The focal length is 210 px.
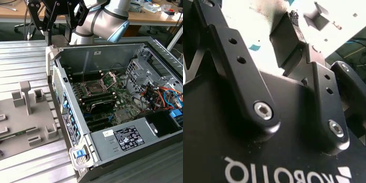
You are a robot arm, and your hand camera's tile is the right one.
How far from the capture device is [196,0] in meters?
0.11

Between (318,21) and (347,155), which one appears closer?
(347,155)

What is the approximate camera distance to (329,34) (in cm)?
51.5

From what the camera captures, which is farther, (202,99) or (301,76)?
(301,76)

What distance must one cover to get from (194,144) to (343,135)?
5.7cm

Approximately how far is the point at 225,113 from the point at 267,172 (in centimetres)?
2.5

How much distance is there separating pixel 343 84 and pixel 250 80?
73 millimetres

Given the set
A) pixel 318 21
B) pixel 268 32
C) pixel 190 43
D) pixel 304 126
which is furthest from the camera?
pixel 318 21

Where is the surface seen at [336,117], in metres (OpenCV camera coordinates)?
(0.026, 0.011, 0.092)

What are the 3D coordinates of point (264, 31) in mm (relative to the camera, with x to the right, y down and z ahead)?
(-8, -47, 163)

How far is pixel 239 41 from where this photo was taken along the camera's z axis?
0.09 meters

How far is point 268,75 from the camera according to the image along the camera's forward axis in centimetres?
9.9

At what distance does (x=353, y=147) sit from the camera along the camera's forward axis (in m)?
0.10

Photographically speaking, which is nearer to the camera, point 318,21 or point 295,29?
point 295,29

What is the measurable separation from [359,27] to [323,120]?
0.49 meters

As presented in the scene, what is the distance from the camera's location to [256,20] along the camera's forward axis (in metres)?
0.15

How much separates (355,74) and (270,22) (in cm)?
7.2

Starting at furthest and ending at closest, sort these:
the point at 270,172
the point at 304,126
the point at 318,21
the point at 318,21 → the point at 304,126 → the point at 270,172

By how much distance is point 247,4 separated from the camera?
0.482 feet

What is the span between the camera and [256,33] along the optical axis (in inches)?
6.38

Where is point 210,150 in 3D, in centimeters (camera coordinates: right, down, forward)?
(-2.0, 1.8, 6.2)

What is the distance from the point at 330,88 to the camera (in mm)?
106

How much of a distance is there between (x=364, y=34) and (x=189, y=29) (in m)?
1.66
